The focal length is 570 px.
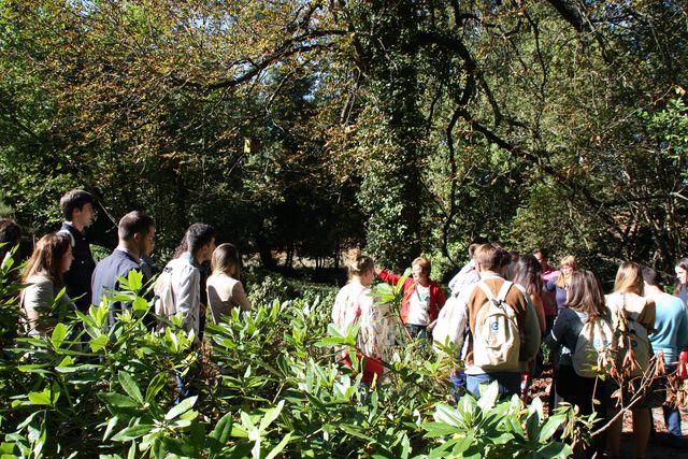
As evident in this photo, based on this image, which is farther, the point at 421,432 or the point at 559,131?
the point at 559,131

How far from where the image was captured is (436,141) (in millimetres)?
11078

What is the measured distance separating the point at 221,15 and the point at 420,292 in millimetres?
6257

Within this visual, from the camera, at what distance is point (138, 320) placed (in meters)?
1.94

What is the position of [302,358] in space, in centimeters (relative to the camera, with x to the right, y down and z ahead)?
(-17, 52, 231)

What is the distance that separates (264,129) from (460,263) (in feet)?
24.5

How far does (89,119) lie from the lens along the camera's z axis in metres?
10.0

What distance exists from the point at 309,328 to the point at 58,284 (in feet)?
6.77

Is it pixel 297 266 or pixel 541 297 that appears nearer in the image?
pixel 541 297

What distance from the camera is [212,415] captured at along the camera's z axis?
79.3 inches

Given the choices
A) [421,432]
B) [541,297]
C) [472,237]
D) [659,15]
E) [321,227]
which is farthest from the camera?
[321,227]

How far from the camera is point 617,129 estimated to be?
9.41 meters

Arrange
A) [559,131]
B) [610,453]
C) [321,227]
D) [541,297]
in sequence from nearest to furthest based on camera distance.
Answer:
[610,453], [541,297], [559,131], [321,227]

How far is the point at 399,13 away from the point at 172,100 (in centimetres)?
428

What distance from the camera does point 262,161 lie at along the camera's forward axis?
54.3 ft

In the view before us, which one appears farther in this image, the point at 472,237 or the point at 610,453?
the point at 472,237

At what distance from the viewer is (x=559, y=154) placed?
1139 centimetres

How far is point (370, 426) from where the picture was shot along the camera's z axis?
1.67 meters

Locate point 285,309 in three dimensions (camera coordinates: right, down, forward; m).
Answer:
(-0.29, 0.40, 2.87)

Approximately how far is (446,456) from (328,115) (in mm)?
10078

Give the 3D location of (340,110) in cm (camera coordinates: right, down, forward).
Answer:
(-8, -242, 1157)

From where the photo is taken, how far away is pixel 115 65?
32.5 ft

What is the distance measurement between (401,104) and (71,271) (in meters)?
6.76
